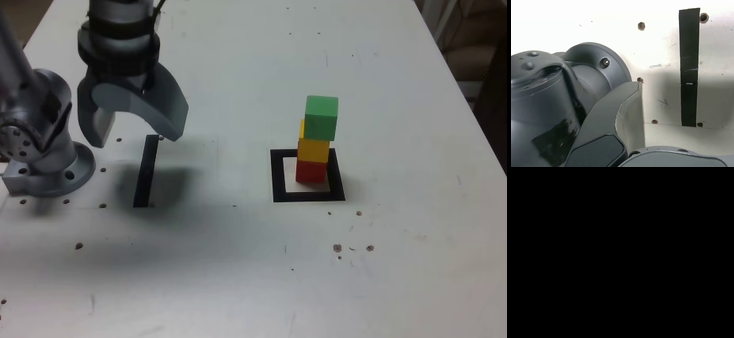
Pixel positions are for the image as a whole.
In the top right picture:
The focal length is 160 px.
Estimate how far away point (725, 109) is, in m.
0.200
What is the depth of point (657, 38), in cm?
17.7
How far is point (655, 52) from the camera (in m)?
0.186
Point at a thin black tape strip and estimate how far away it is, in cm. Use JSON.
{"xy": [689, 67], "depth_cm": 18.5}
